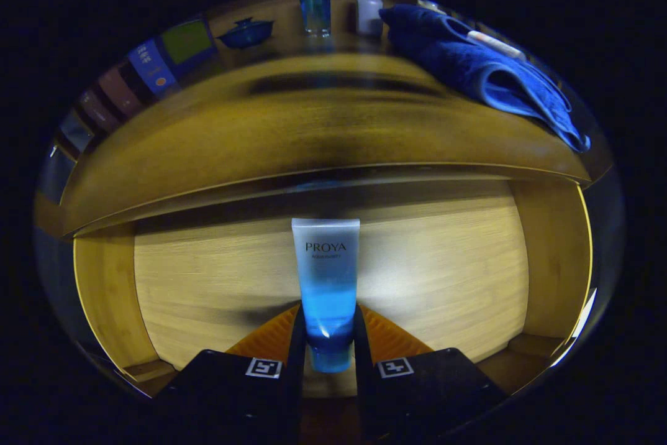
Question: please estimate depth for the tube near (326, 289)
A. 0.051 meters
B. 0.108 meters
C. 0.157 meters
D. 0.074 meters
Answer: B

Question: Width of the tube near (326, 289) greater than 0.07 meters?
A. Yes
B. No
Answer: B

